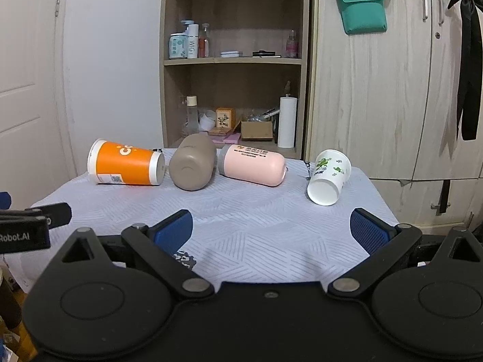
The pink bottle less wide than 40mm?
no
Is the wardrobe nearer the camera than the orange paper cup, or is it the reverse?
orange paper cup
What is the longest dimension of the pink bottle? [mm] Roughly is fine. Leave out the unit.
125
